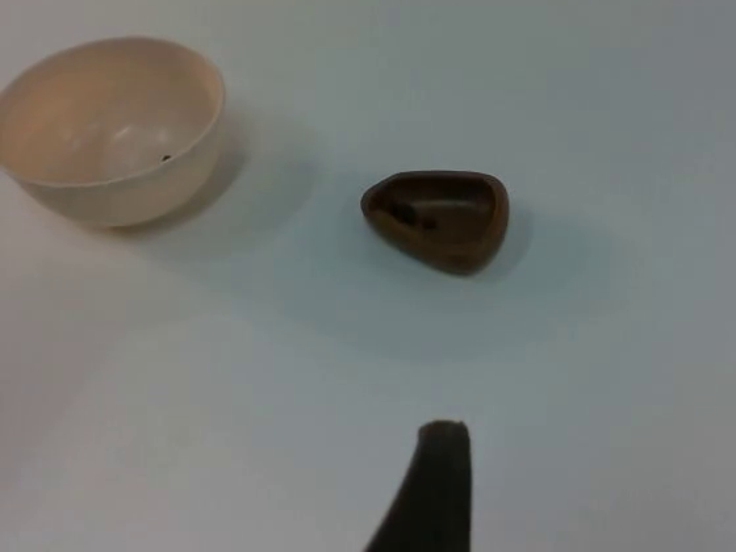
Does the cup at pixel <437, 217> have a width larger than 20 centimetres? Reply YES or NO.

NO

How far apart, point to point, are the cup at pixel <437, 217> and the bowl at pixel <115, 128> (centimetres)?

24.0 centimetres

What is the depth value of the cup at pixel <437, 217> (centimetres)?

51.8 centimetres

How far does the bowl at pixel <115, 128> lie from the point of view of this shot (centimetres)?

56.8 centimetres

